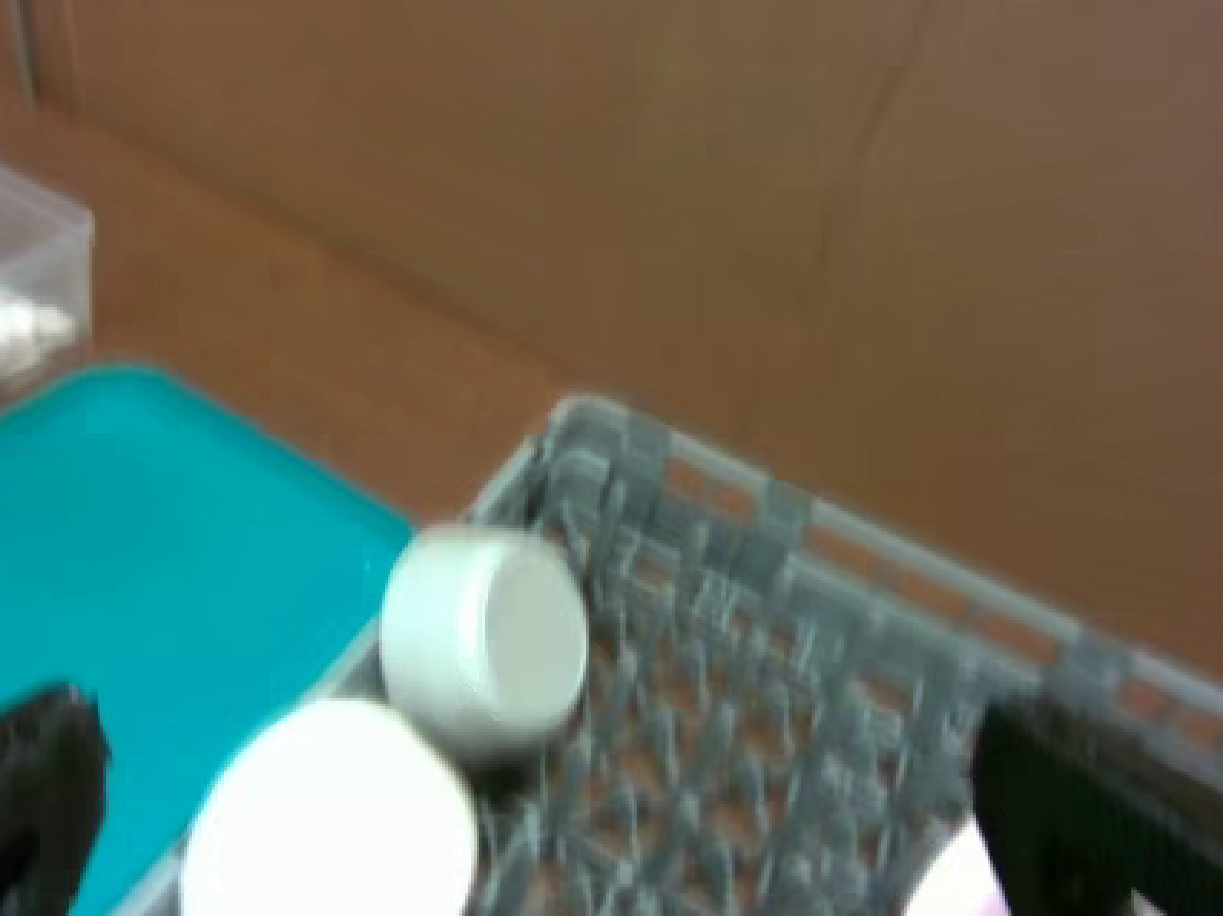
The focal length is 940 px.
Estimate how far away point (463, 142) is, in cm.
74.0
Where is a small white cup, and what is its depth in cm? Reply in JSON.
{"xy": [483, 624], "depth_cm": 41.7}
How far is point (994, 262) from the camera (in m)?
0.568
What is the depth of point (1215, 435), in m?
0.546
